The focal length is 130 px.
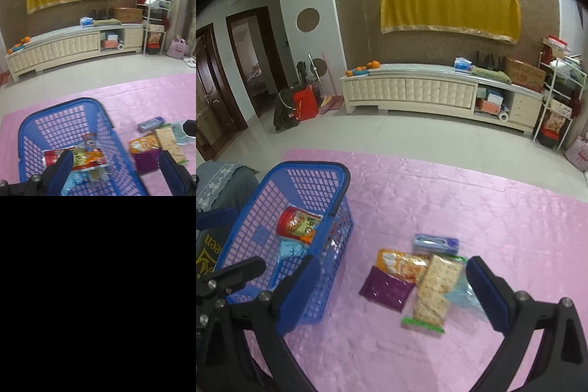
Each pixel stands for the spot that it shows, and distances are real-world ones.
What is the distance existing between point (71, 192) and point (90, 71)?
1238 millimetres

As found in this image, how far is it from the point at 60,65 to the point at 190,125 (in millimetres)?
1598

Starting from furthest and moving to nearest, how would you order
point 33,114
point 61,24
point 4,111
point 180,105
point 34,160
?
point 61,24 > point 4,111 > point 180,105 > point 33,114 > point 34,160

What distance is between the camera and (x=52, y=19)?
139.1cm

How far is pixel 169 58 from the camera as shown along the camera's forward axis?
1595mm

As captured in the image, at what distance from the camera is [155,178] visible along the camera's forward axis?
236mm

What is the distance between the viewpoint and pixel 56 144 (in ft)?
1.000

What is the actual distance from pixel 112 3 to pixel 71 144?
1785mm

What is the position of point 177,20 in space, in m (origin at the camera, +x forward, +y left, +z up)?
(1.336, -1.009, 1.106)

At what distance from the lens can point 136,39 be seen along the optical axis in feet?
5.040

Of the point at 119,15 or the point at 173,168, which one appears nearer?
the point at 173,168

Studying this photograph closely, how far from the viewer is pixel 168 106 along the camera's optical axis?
0.395 metres

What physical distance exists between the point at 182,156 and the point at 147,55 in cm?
162.2

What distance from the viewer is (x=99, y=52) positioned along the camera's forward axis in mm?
1537

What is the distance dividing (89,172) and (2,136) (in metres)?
0.335

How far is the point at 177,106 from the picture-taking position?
0.391 metres

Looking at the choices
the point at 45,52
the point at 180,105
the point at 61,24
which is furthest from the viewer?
the point at 61,24

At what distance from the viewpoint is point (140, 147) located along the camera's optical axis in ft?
0.951

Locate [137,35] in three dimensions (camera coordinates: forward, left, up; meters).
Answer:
(1.491, -0.469, 0.811)

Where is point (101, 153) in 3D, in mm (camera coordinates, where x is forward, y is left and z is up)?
(269, -5, -120)

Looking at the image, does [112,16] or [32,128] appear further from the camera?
[112,16]

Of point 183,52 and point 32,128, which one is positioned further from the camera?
point 183,52

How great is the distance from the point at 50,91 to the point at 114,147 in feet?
3.690
